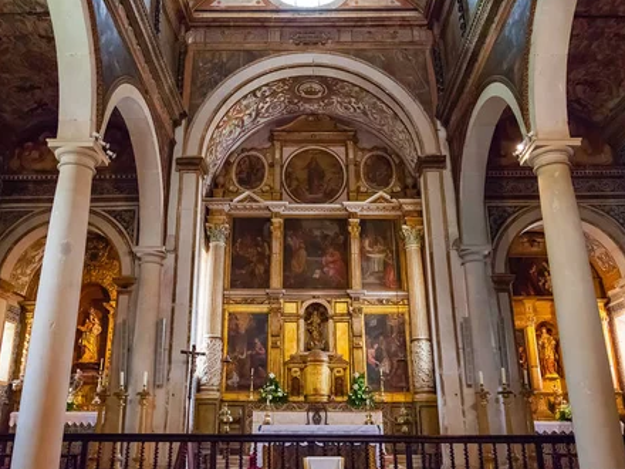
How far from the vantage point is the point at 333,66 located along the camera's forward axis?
1227 cm

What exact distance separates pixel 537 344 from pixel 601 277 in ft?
7.19

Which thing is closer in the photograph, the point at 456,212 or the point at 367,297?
the point at 456,212

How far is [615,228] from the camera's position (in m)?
11.4

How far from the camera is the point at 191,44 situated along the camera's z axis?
1228 cm

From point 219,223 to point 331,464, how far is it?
7892 mm

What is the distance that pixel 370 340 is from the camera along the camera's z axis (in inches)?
519

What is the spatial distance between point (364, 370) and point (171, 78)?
6930mm

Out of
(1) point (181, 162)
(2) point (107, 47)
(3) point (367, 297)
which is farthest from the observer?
(3) point (367, 297)

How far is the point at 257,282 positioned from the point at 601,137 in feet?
25.0

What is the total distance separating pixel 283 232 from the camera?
14.0 meters

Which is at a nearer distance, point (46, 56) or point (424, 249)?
point (46, 56)

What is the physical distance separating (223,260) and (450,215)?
504 cm

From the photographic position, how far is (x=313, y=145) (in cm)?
1457

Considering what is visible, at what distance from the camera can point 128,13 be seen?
27.2 feet

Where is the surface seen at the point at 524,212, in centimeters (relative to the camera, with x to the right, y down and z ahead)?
(399, -42, 1164)

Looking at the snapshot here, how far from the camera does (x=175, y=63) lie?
1189 centimetres

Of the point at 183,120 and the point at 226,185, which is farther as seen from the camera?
the point at 226,185

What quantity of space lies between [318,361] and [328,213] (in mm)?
3501

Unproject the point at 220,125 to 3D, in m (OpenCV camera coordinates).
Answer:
(-1.83, -2.17, 12.19)

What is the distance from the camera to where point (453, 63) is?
1097 cm

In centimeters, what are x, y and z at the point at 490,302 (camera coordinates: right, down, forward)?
(315, 119, 1099)

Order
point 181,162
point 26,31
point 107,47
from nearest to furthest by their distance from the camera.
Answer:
point 107,47 → point 26,31 → point 181,162
